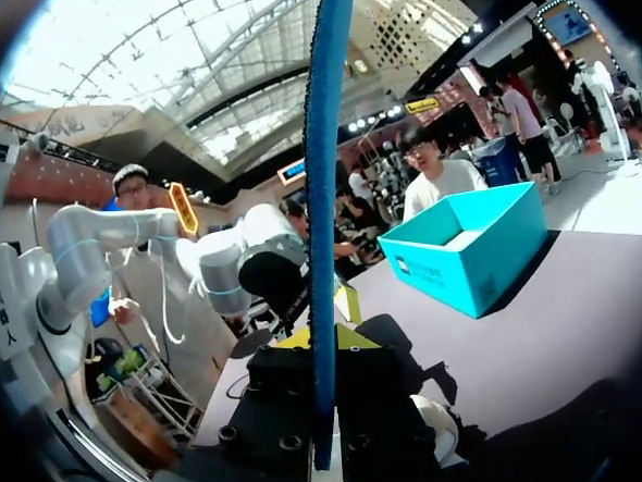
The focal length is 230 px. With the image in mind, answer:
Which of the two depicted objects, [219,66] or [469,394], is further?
[219,66]

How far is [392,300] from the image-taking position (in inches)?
22.17

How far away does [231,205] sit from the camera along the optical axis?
22.750ft

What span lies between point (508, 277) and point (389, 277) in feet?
1.373

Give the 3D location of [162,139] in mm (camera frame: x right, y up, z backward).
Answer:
(-3790, 2395, -4106)

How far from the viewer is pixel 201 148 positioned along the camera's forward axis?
5.334m

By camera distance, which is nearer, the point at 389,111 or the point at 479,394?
the point at 479,394

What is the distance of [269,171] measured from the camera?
22.811 feet

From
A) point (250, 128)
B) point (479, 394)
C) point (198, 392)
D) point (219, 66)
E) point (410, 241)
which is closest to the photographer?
point (479, 394)

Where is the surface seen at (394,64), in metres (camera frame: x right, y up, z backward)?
(1.930, 4.742, -4.574)

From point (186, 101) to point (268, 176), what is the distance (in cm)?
358.1

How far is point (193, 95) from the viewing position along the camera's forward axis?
3892 millimetres

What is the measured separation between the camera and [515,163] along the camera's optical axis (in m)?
2.124

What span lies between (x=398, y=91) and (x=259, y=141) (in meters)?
4.334

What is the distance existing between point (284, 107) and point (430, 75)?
431.1cm

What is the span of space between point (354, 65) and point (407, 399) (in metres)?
6.934

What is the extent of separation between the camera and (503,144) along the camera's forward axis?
2.054m

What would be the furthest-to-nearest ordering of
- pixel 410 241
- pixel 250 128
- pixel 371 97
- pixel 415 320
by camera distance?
pixel 250 128, pixel 371 97, pixel 410 241, pixel 415 320

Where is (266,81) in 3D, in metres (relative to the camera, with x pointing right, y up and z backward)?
(-1.468, 4.169, -4.804)

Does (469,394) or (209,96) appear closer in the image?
(469,394)

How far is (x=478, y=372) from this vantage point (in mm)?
222

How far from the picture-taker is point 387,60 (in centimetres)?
453.7

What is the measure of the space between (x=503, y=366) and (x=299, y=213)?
140.9cm
